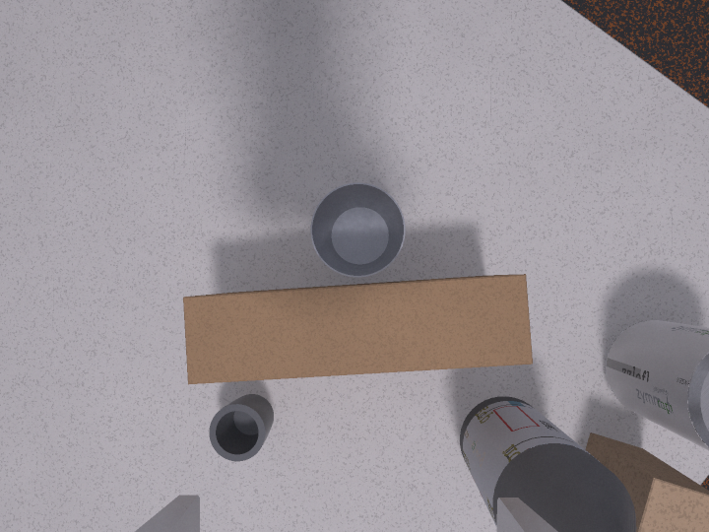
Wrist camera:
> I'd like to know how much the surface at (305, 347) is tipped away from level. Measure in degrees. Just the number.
0
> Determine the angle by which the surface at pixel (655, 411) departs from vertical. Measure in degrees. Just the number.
1
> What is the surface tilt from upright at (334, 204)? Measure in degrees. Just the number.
11
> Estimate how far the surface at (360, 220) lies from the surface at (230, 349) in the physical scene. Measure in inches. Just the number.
6.0
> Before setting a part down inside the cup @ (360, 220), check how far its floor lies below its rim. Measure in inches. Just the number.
1.8
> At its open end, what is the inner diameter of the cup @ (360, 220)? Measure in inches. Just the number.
2.5
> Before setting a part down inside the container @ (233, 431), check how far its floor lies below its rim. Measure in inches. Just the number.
1.5
